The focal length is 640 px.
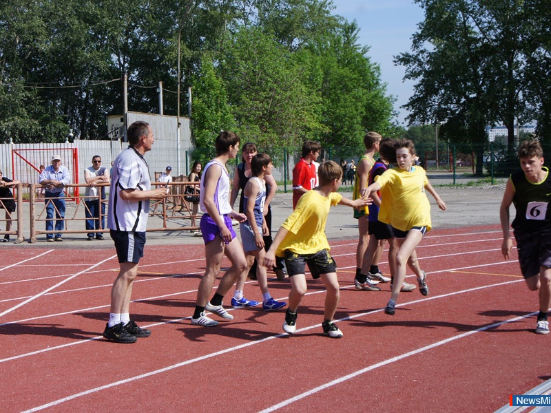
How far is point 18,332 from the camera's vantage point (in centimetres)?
653

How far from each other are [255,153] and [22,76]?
158 feet

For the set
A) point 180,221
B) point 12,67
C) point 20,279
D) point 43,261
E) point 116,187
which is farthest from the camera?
point 12,67

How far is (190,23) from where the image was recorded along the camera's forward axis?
5485 centimetres

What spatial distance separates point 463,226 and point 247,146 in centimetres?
908

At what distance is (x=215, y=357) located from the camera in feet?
18.1

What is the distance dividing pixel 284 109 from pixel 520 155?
36969 mm

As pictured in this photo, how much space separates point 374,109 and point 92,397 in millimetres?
59797

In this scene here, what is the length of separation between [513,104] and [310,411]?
51.2m

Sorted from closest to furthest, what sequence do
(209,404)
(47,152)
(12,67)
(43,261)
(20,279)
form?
(209,404), (20,279), (43,261), (47,152), (12,67)

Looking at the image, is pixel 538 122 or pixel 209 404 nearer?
pixel 209 404

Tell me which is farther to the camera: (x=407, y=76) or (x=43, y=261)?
(x=407, y=76)

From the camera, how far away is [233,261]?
6.63 meters

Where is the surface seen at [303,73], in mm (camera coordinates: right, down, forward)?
(2072, -9909, 47957)

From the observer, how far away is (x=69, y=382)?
194 inches

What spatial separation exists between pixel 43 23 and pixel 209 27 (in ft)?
44.0

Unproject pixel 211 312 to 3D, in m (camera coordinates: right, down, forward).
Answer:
(-0.70, 1.16, 7.01)

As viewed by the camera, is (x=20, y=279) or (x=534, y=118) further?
(x=534, y=118)

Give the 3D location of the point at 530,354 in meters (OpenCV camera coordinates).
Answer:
(2.13, 1.24, 5.41)

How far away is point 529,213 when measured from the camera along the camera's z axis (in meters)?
6.13

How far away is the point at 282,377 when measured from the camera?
4.95 meters

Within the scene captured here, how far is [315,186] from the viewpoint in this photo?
8.72 m

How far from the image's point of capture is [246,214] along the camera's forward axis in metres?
7.33
